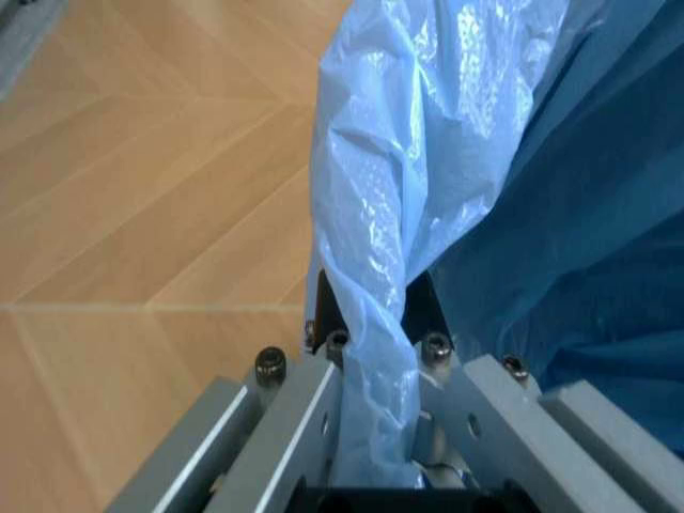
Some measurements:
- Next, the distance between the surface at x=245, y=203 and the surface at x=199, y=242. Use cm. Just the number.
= 10
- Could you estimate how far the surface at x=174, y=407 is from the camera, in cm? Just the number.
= 47
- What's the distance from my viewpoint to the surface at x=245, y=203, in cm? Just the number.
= 65
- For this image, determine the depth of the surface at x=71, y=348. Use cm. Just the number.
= 49
